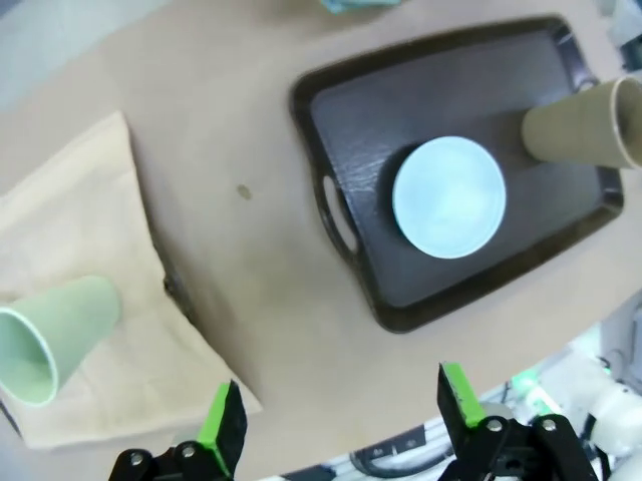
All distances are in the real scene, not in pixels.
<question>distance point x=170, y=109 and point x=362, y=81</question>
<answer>Measured point to point, point x=170, y=109 and point x=362, y=81 are 20.8 cm apart.</answer>
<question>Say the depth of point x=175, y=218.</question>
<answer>The camera depth at point x=175, y=218 is 35.8 cm.</answer>
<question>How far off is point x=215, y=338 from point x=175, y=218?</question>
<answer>A straight line from point x=175, y=218 to point x=215, y=338 would be 13.8 cm long.</answer>
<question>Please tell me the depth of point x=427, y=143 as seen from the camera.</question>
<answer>The distance between the camera and point x=427, y=143 comes out to 35.3 cm.</answer>
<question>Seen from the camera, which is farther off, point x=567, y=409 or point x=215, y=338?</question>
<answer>Between point x=215, y=338 and point x=567, y=409, the one that lies farther from the camera is point x=567, y=409.</answer>
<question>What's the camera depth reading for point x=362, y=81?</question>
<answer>The camera is separated from point x=362, y=81 by 36.7 cm.</answer>
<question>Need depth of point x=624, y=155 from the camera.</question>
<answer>In this image, the depth of point x=624, y=155 is roughly 21.9 cm.</answer>
